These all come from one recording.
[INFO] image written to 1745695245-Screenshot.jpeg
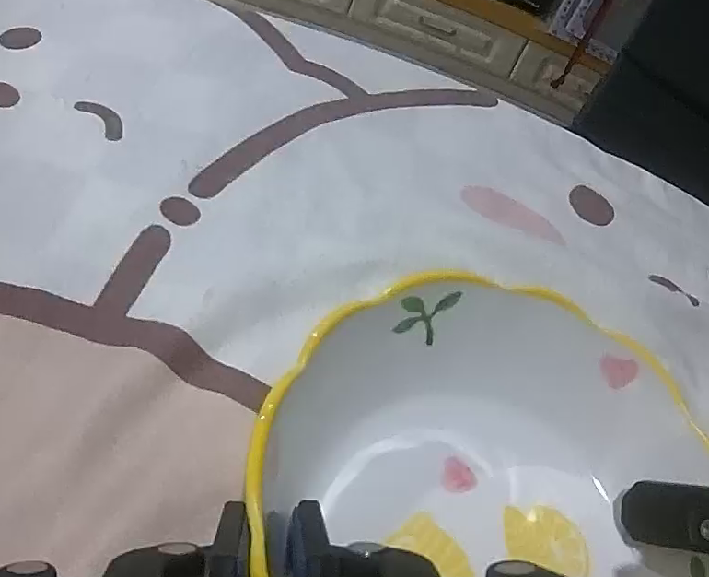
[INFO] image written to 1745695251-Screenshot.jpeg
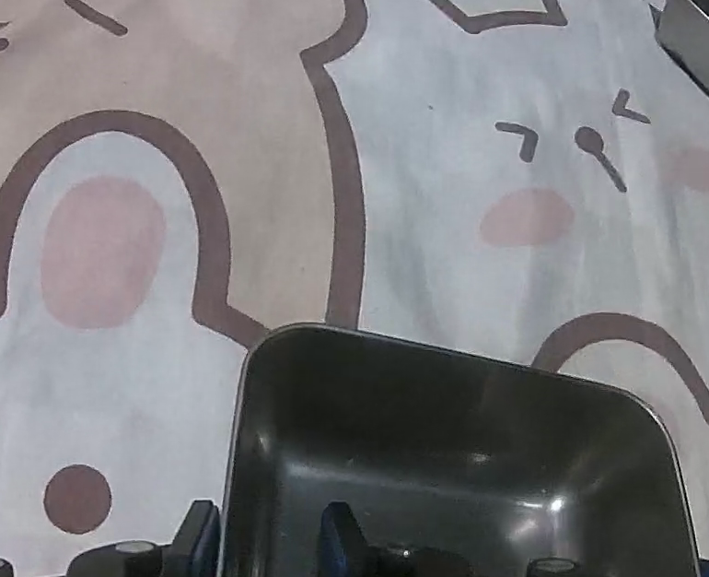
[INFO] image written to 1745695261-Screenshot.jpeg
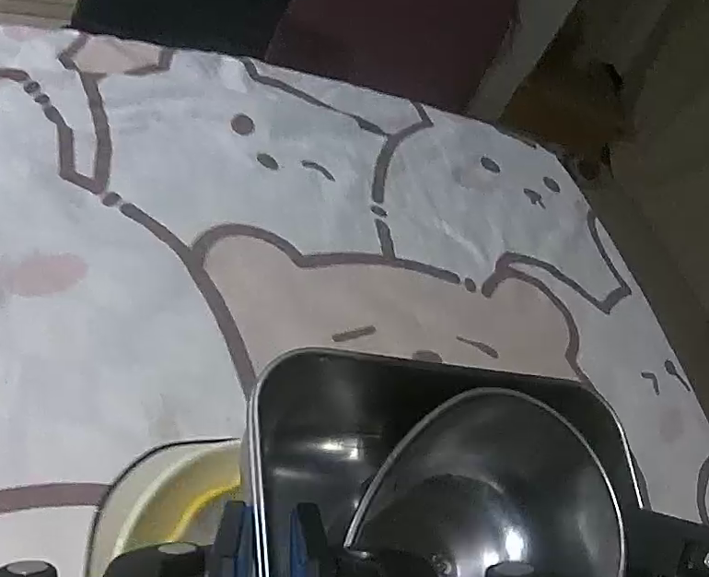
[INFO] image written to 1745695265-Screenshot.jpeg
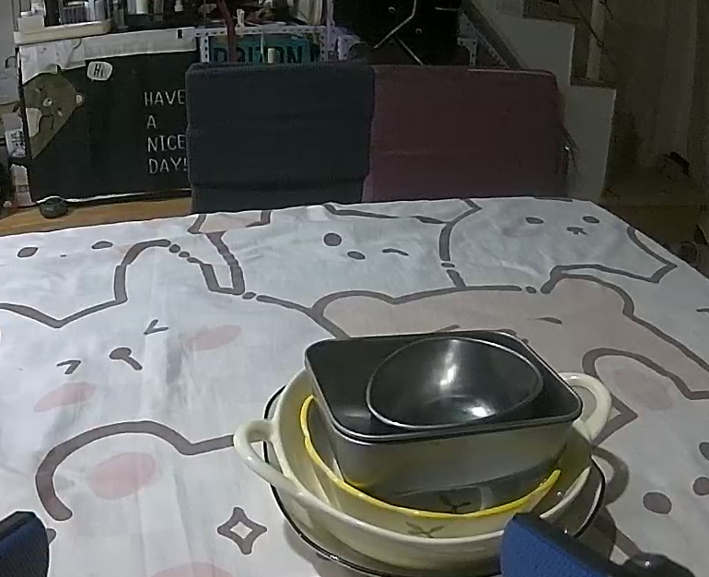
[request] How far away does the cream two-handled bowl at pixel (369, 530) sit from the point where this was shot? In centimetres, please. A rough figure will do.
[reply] 31 cm
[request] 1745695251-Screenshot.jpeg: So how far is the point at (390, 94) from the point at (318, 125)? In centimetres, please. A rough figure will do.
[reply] 4 cm
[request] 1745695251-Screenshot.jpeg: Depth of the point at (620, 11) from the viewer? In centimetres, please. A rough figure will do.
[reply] 40 cm
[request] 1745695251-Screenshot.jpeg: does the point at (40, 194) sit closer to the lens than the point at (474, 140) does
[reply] yes
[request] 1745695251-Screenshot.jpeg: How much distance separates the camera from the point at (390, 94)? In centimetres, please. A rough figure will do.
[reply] 30 cm
